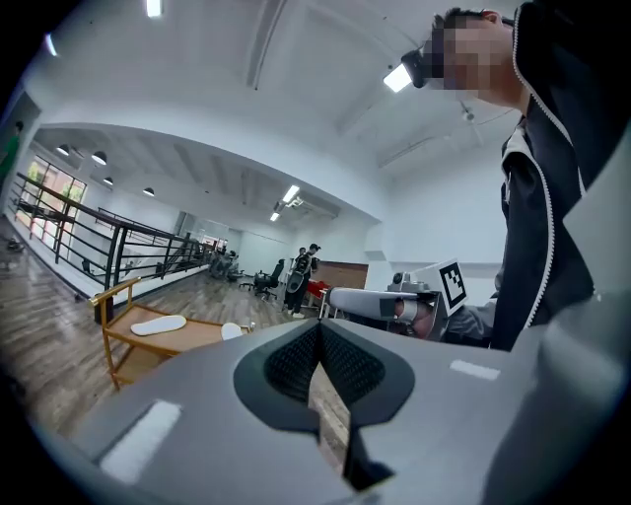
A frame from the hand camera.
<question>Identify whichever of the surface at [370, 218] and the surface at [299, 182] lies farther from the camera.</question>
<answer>The surface at [370, 218]</answer>
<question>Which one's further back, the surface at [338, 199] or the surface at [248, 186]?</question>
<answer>The surface at [248, 186]</answer>
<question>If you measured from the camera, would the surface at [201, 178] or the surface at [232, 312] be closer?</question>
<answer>The surface at [232, 312]</answer>
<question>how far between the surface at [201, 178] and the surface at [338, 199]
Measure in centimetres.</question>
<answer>About 588 centimeters</answer>
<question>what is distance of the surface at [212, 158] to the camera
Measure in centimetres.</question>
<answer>About 350 centimeters</answer>
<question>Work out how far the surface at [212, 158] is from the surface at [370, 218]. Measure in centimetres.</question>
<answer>About 472 centimeters</answer>
